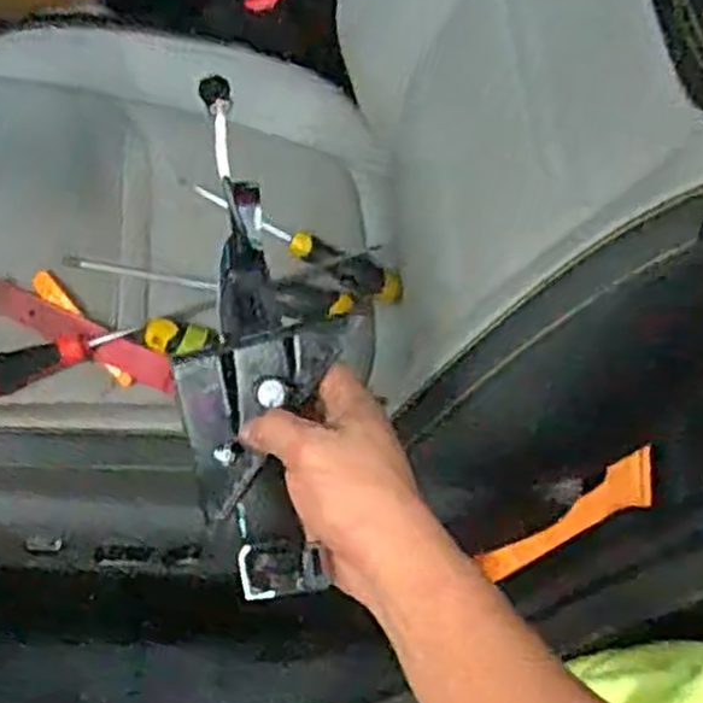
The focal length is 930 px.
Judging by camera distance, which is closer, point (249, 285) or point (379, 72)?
point (249, 285)

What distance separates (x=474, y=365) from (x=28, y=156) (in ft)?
1.474

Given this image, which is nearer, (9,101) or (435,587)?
(435,587)

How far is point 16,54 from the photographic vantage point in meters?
0.889

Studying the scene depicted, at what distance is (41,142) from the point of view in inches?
32.00

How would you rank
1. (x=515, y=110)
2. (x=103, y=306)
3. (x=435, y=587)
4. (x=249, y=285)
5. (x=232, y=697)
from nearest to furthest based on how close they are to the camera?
1. (x=435, y=587)
2. (x=249, y=285)
3. (x=515, y=110)
4. (x=103, y=306)
5. (x=232, y=697)

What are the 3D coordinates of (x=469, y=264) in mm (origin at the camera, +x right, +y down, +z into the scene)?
(91, -67, 753)

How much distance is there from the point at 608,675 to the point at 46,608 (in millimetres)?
582

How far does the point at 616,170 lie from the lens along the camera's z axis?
0.631 m

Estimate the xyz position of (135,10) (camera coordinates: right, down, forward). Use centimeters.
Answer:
(-22.3, -34.9, 96.0)

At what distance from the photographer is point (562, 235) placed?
2.160 feet

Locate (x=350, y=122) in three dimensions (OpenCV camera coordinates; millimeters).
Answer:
(-4, -231, 968)

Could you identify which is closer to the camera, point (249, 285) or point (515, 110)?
point (249, 285)

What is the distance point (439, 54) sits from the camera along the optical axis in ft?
2.885

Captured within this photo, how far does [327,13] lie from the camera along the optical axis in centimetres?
96.8

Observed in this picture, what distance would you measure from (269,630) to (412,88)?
54.8cm

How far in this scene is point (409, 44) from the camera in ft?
2.968

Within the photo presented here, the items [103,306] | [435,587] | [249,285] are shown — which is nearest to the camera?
[435,587]

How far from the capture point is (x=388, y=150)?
941 mm

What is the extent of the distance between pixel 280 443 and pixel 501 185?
362 millimetres

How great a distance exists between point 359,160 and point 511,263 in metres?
0.309

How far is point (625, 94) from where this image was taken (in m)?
0.641

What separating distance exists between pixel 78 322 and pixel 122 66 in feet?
0.941
